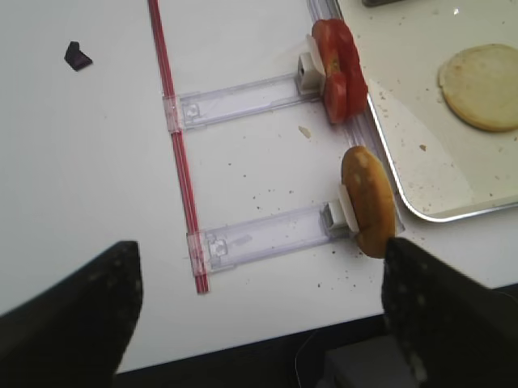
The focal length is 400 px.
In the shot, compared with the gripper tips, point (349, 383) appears lower.
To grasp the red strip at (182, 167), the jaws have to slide left.
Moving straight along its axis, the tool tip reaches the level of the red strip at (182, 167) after 25.2 cm.
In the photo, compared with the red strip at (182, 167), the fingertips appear lower.
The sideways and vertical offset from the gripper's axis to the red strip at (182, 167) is 7.2 cm left and 6.0 cm down.
